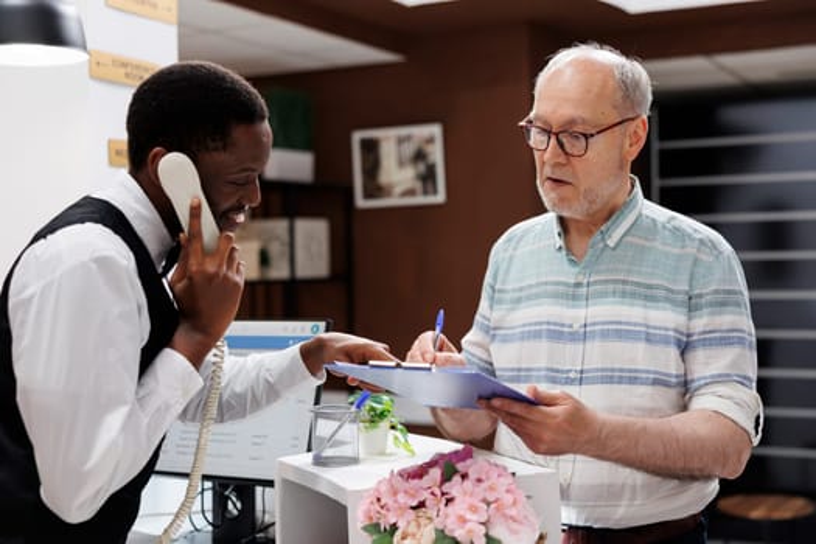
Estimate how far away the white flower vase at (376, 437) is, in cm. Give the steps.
Edges: (374, 423), (374, 457)
Physical size: about 6.3 cm
Size in pixels = 457 - 423 = 34 px
Focal length: about 1100 px
Depth = focal length * physical size / size in pixels = 1100 * 6.3 / 34 = 203.8 cm
